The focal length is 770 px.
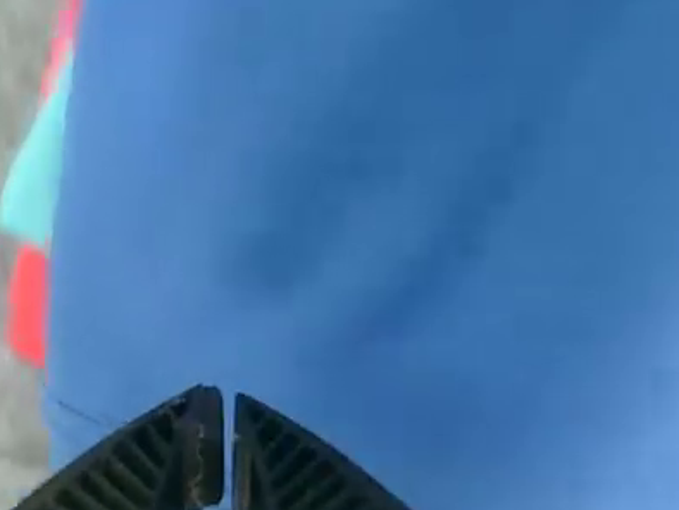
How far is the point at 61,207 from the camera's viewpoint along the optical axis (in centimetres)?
17.6

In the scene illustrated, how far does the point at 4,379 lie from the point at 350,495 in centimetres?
16.1

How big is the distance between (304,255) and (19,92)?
0.299ft

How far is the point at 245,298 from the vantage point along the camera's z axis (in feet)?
0.612

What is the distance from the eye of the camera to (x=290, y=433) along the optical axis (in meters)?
0.118

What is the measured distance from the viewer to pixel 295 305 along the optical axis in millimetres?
188

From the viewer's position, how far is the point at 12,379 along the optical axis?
8.97 inches

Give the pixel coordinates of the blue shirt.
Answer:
(438, 200)

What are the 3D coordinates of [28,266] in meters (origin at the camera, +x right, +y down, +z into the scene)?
(-0.076, 0.003, 0.185)

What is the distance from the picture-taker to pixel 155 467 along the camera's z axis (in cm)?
11.0

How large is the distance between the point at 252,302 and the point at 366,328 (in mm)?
29

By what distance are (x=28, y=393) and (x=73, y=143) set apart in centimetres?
9.5

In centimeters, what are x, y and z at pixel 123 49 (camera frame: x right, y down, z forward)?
(-4.7, -4.5, 16.8)

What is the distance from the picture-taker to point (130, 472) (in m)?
0.106

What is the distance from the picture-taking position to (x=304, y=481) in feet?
0.351
